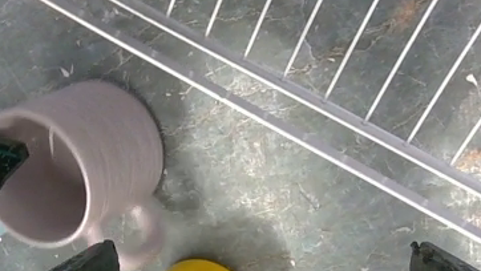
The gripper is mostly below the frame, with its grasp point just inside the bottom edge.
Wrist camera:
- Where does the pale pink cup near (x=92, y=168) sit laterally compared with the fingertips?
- 104 millimetres left.
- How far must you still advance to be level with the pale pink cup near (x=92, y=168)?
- Approx. 133 millimetres.
